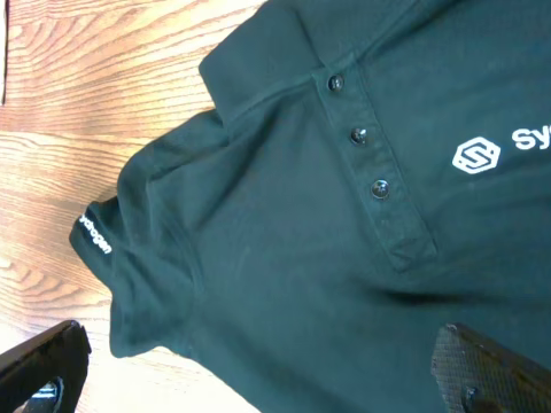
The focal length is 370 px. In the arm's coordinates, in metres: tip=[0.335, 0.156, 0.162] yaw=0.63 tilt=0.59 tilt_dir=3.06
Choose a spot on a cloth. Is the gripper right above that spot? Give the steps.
Cloth: pixel (387, 200)
Going straight down, the gripper lands at: (374, 248)
Offset right in the picture ≈ 0.007 m
Offset up in the picture ≈ 0.031 m
Picture right, in the arm's axes = (cos(yaw), sin(yaw)) = (cos(0.63), sin(0.63)) = (0.808, 0.589)
Picture up, in the arm's axes = (-sin(yaw), cos(yaw)) = (-0.589, 0.808)
Move = offset right · picture right + offset up · picture up = 0.007 · (0.808, 0.589) + 0.031 · (-0.589, 0.808) = (-0.013, 0.029) m
Target = tip + move = (0.335, 0.156) + (-0.013, 0.029) = (0.322, 0.185) m
Distance to move = √((-0.013)² + 0.029²) = 0.032 m
Lined up (within 0.02 m)? 0.032 ≥ 0.02, so no
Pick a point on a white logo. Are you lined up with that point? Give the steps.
White logo: pixel (476, 154)
Going straight down, the gripper lands at: (374, 248)
Offset right in the picture ≈ 0.054 m
Offset up in the picture ≈ 0.057 m
Picture right, in the arm's axes = (cos(yaw), sin(yaw)) = (cos(0.63), sin(0.63)) = (0.808, 0.589)
Picture up, in the arm's axes = (-sin(yaw), cos(yaw)) = (-0.589, 0.808)
Move = offset right · picture right + offset up · picture up = 0.054 · (0.808, 0.589) + 0.057 · (-0.589, 0.808) = (0.010, 0.078) m
Target = tip + move = (0.335, 0.156) + (0.010, 0.078) = (0.345, 0.234) m
Distance to move = √(0.010² + 0.078²) = 0.079 m
Lined up (within 0.02 m)? 0.079 ≥ 0.02, so no
